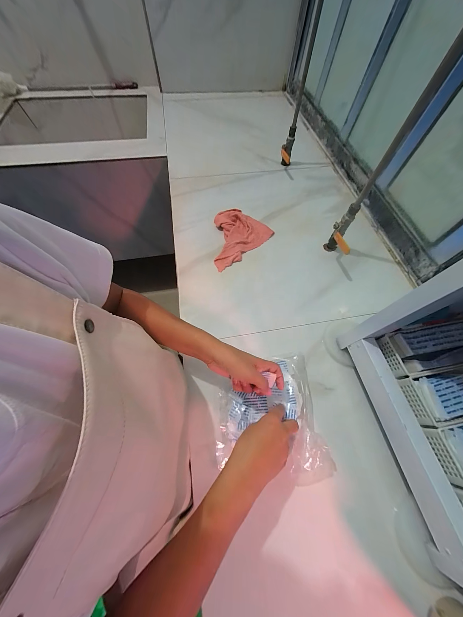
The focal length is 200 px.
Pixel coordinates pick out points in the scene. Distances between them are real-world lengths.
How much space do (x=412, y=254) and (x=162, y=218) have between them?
101.8cm

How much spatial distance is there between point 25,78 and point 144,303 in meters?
1.458

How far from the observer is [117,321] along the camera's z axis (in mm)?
235

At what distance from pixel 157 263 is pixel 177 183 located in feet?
2.038

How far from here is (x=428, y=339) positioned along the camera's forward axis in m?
0.377

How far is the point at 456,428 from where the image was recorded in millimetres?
305

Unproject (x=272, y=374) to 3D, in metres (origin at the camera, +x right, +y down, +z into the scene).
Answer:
(0.068, 0.109, 0.338)

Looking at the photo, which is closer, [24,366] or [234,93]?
[24,366]

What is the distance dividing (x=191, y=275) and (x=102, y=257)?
27.6cm

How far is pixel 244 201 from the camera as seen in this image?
69.8 centimetres

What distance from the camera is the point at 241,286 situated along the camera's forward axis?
53.7 cm

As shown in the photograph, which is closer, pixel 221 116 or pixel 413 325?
pixel 413 325

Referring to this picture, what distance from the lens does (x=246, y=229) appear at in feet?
2.013

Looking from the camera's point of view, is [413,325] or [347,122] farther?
[347,122]

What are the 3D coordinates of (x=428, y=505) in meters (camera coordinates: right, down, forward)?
(0.295, 0.295, 0.306)

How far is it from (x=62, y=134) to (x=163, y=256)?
79.9 centimetres

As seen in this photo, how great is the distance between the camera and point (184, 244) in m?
0.590

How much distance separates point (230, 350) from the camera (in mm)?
326

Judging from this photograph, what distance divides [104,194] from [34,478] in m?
1.058

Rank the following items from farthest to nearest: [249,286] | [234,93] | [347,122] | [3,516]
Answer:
[234,93] > [347,122] > [249,286] > [3,516]

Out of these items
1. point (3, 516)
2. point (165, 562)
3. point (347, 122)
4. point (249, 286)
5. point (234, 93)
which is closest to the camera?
point (3, 516)

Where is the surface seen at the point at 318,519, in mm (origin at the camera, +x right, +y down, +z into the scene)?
(140, 341, 331)

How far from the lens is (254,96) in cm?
123.8
